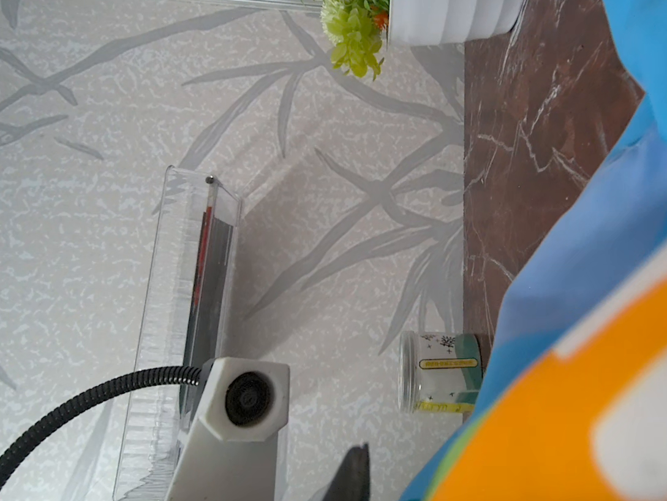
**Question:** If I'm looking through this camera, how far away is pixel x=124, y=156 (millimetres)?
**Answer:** 674 millimetres

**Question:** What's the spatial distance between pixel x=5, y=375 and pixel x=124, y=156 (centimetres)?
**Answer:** 31.1 centimetres

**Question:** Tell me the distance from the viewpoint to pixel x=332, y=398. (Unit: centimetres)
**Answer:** 60.9 centimetres

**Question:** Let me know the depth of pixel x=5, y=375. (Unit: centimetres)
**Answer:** 65.3 centimetres

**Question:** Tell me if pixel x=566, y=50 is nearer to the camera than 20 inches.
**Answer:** Yes

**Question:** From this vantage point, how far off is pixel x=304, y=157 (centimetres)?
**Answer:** 65.0 centimetres

